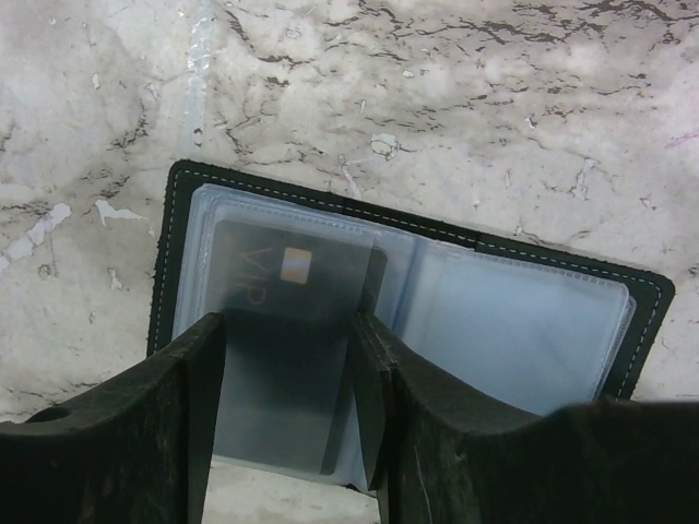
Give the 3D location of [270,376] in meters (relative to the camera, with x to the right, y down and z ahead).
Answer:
(-0.027, 0.039, 0.160)

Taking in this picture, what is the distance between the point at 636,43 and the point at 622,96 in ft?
0.045

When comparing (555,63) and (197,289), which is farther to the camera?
(197,289)

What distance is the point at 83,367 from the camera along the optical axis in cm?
18.1

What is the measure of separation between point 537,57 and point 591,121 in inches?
0.93

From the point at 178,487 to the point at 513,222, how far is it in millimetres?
116

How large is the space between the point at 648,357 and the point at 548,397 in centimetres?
3.2

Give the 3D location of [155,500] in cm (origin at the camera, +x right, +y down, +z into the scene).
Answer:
(-3.3, 4.0, 7.6)

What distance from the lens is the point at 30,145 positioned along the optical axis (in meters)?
0.161

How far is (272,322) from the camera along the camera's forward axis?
0.509ft

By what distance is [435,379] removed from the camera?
0.093m

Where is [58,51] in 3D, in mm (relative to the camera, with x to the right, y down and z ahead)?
(-98, -71, 151)

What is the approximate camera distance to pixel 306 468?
17.4 centimetres

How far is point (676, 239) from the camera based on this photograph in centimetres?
14.4

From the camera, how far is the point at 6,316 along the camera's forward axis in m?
0.180

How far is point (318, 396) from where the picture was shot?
16.3 cm

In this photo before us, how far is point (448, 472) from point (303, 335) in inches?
3.99

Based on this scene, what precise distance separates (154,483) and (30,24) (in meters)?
0.158

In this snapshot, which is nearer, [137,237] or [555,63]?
[555,63]

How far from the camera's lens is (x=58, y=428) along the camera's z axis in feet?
0.195

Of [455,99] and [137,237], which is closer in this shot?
[455,99]
